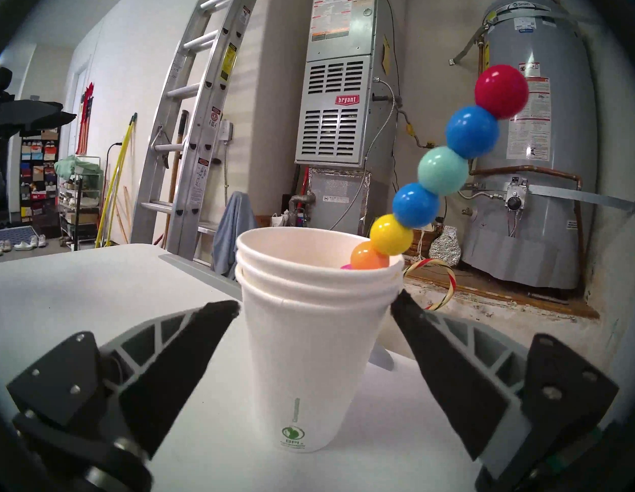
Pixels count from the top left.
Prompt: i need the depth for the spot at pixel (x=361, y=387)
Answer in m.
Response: Maybe 0.20 m.

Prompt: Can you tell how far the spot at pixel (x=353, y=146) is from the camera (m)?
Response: I'd say 1.09 m.

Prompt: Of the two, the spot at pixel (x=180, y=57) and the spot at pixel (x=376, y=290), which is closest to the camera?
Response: Looks like the spot at pixel (x=376, y=290).

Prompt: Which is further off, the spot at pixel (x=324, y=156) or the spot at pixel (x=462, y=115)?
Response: The farther one is the spot at pixel (x=324, y=156).

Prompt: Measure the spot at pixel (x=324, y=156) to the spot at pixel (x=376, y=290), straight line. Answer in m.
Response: About 1.16 m apart.

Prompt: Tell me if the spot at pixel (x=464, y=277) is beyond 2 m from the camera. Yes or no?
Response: no

